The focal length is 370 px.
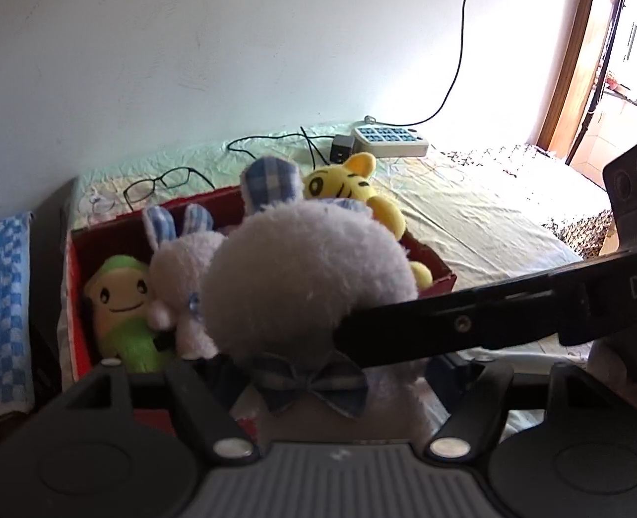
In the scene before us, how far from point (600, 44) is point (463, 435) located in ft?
6.252

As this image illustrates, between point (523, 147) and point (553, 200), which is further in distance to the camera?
point (523, 147)

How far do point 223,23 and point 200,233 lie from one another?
21.27 inches

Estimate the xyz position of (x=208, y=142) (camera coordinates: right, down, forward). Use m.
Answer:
(-0.236, -0.245, 0.735)

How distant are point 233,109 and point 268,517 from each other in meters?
0.780

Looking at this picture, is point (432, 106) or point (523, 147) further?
point (523, 147)

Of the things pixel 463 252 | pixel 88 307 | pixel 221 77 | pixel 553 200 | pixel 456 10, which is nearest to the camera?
pixel 88 307

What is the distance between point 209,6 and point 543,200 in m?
1.033

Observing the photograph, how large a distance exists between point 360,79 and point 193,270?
74.5cm

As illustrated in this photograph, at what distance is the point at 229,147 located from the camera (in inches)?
28.55

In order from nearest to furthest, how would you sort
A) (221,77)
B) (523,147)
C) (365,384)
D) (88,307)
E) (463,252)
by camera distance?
(365,384), (88,307), (463,252), (221,77), (523,147)

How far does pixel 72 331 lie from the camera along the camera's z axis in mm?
206

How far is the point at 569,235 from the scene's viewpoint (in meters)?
0.936

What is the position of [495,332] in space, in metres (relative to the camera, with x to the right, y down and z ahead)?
(0.048, 0.020, 0.091)

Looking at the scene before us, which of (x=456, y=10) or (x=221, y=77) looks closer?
(x=221, y=77)

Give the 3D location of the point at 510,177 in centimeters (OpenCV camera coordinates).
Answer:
(61.3, -26.2, 105.0)

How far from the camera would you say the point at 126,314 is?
245mm

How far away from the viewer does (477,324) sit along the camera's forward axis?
9.4 centimetres

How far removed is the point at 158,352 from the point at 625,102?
2879mm

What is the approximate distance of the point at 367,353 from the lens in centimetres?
10.5

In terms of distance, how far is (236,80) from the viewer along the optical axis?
679mm

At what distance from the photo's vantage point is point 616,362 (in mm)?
115

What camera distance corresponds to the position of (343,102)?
2.758 ft
